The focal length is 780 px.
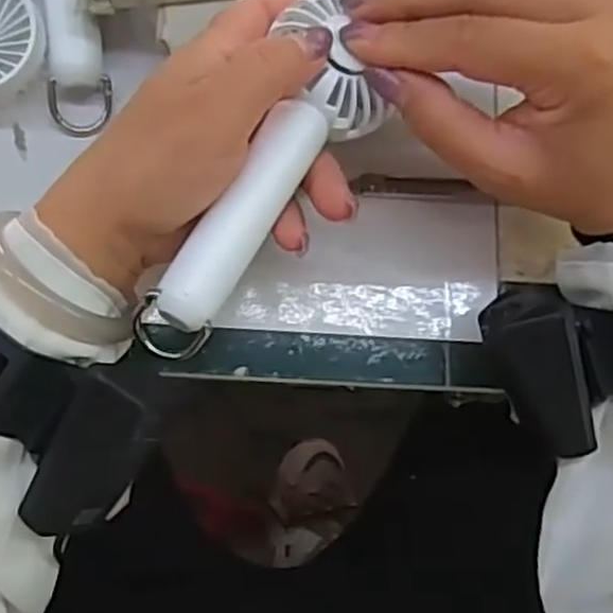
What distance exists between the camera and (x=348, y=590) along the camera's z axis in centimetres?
53.3

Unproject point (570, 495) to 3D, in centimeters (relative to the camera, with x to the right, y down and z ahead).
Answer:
(11.3, 8.2, 35.6)

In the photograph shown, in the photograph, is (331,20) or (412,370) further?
(412,370)

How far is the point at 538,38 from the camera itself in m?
0.26

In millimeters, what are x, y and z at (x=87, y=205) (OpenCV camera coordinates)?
(-79, -36, 269)

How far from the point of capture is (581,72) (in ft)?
0.85

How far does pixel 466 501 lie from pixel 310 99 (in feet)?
1.11

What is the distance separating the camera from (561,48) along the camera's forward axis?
260 mm

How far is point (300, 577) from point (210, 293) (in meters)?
0.31

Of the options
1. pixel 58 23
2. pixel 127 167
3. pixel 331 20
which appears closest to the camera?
pixel 127 167

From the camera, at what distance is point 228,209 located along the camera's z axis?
0.931 feet

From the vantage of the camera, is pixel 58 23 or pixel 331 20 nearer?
pixel 331 20

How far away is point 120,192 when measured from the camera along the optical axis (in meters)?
0.27

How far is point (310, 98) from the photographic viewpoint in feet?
0.96

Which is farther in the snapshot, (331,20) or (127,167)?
(331,20)

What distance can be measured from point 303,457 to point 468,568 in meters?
0.35

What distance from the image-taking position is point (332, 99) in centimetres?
29.5

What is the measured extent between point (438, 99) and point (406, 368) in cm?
12.6

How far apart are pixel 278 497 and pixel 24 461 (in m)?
0.58

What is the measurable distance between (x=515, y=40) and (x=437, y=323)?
0.448 feet

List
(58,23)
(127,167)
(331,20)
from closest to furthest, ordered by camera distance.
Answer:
1. (127,167)
2. (331,20)
3. (58,23)

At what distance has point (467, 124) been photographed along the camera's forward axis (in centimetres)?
28.5

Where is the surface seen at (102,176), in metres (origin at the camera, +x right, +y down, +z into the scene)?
(-0.073, -0.046, 0.268)
